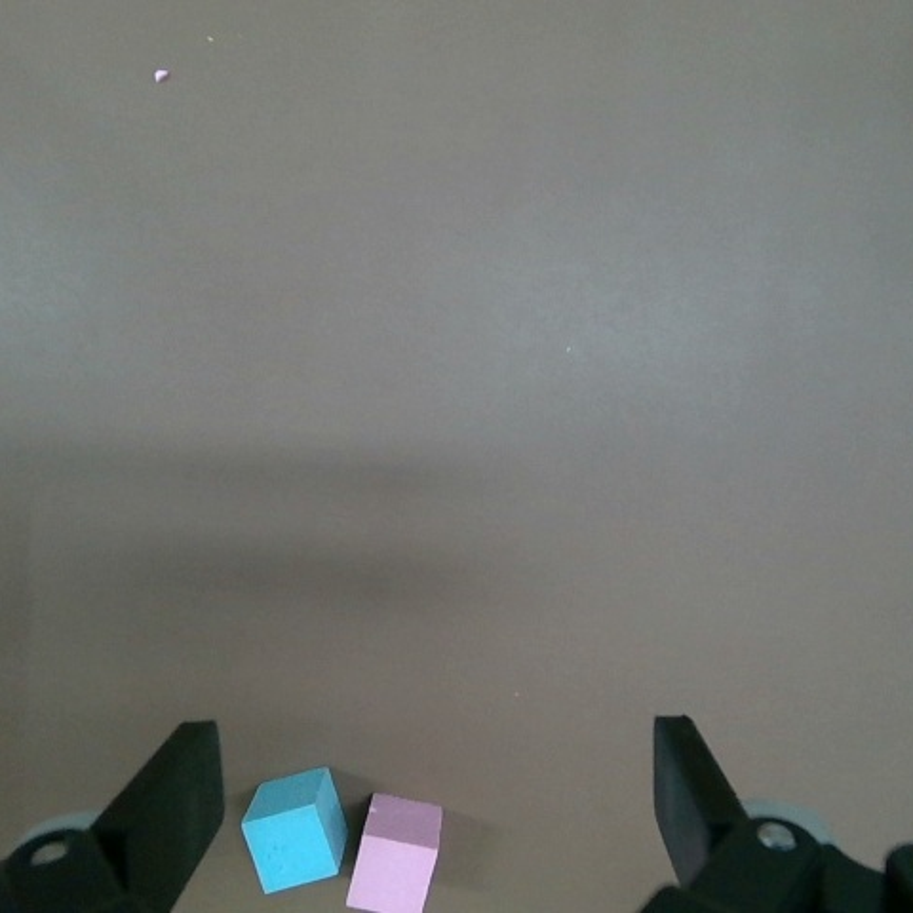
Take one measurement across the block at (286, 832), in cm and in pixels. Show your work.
Physical span ≈ 7.4 cm
Endpoints: (247, 843), (343, 817)
Span in the image = √((343 − 247)² + (843 − 817)²) = 99 px
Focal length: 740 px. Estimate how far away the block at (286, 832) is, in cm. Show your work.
Depth = focal length × physical span / span in the image = 740 × 7.4 / 99 = 55.3 cm
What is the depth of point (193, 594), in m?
0.593
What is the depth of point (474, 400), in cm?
57.7
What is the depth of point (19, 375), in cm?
57.2
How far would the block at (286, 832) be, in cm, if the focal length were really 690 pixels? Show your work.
Depth = focal length × physical span / span in the image = 690 × 7.4 / 99 = 51.6 cm
